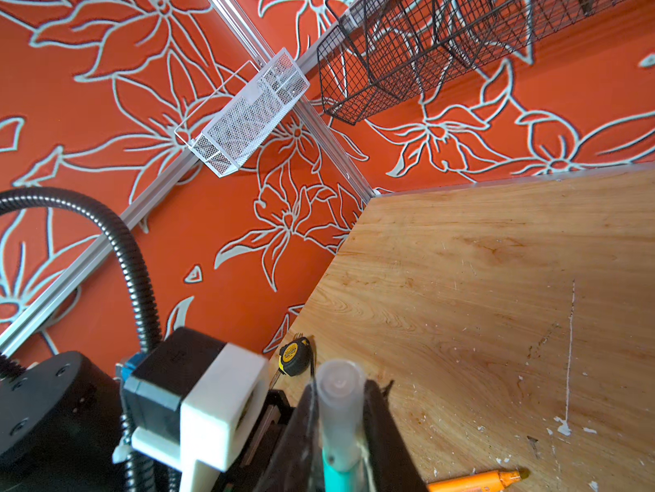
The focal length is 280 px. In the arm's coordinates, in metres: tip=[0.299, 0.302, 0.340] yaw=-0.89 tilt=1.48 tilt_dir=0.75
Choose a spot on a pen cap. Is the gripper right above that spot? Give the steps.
Pen cap: at (340, 376)
Spot straight below the gripper: below the image
Gap right in the image ≈ 0.009 m
Gap up in the image ≈ -0.002 m
Image right, in the arm's axes = (cos(yaw), sin(yaw)) = (cos(-0.89), sin(-0.89)) = (0.629, -0.777)
Image up, in the arm's axes = (-sin(yaw), cos(yaw)) = (0.777, 0.629)
Move = gap right × image right + gap up × image up = 0.009 × (0.629, -0.777) + (-0.002) × (0.777, 0.629) = (0.004, -0.008) m
Target = tip + move = (0.299, 0.302) + (0.004, -0.008) = (0.303, 0.294) m
Length of the move = √(0.004² + (-0.008)²) = 0.009 m
Lined up (within 0.02 m)? 0.009 < 0.02, so yes
